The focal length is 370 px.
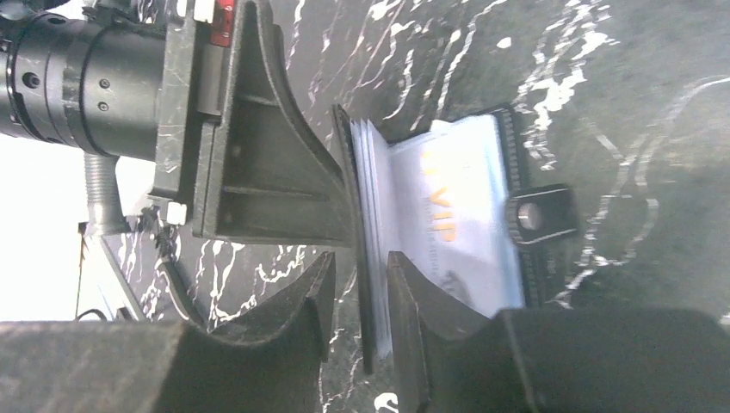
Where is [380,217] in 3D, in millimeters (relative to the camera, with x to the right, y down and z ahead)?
(7, 3, 173)

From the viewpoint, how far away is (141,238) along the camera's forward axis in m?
0.481

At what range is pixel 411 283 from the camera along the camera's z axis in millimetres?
103

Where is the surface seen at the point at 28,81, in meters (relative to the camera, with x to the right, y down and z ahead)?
(-0.131, -0.050, 0.144)

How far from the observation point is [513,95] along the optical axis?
170 mm

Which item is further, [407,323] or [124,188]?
[124,188]

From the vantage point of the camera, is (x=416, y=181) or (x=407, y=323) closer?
(x=407, y=323)

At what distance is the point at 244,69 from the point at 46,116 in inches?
3.30

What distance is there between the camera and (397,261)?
126mm

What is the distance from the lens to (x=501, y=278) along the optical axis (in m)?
0.165

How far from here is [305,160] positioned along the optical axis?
0.537 feet

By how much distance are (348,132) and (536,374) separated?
150 millimetres

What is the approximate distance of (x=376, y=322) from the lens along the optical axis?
15.7 cm

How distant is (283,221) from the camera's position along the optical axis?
170 millimetres

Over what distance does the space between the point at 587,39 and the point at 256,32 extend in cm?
13.3

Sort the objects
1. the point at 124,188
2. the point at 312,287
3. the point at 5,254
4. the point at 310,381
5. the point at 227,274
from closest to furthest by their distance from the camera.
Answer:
1. the point at 310,381
2. the point at 312,287
3. the point at 227,274
4. the point at 124,188
5. the point at 5,254

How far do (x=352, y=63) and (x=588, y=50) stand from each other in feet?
0.434

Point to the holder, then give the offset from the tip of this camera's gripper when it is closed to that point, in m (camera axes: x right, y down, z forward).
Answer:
[510,155], offset (0.067, -0.044, 0.019)
